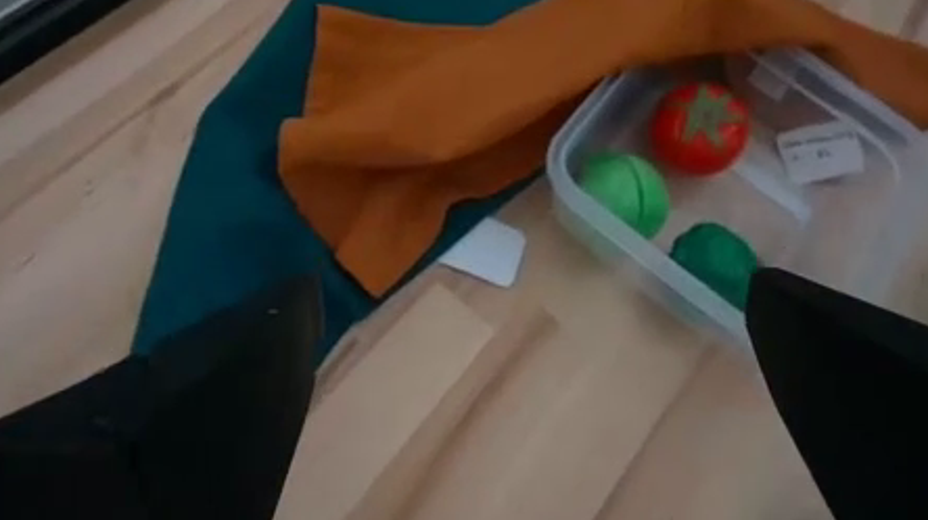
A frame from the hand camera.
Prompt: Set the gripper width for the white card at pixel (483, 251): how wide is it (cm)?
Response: Close to 3.6 centimetres.

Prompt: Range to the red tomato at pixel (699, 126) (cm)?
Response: 37.5 centimetres, roughly.

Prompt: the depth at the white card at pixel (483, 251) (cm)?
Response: Looks like 37.4 centimetres.

